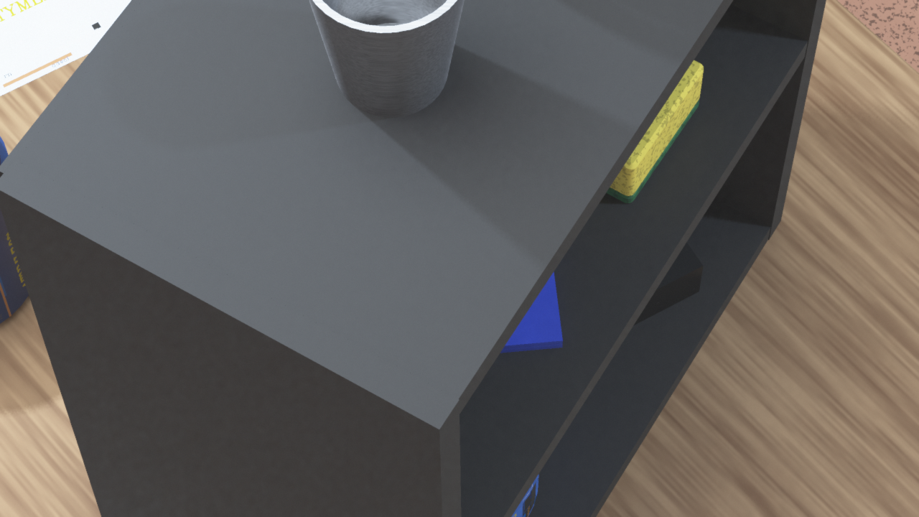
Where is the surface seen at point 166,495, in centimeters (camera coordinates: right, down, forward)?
(-13.9, 11.2, 123.7)

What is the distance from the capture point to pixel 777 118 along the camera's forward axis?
4.461 ft

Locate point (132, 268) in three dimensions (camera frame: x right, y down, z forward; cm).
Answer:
(-12.8, 0.4, 102.2)

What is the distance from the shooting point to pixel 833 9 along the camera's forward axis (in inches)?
60.64

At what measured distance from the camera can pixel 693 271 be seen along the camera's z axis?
4.618ft

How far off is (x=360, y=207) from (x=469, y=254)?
0.048 metres

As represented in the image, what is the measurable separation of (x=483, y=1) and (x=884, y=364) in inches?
17.68

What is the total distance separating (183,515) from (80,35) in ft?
1.293

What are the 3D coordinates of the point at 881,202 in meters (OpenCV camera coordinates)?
(0.239, -0.032, 1.477)

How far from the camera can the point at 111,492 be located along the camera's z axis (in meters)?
1.284

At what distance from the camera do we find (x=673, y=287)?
141.1 cm

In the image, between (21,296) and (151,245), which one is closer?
(151,245)

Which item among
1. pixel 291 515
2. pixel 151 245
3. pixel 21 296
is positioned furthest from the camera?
pixel 21 296

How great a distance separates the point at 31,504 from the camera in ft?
4.568

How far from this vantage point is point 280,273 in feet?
3.329

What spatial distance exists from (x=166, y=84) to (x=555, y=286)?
243mm

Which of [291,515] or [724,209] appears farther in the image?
[724,209]

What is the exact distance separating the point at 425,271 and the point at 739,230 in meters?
0.470

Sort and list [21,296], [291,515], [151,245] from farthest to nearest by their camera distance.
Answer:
[21,296]
[291,515]
[151,245]

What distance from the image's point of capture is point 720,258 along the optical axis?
144.4 cm

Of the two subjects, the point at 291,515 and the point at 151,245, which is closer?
the point at 151,245

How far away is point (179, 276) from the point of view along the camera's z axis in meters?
1.014

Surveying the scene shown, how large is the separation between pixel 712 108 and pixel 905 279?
0.238 meters
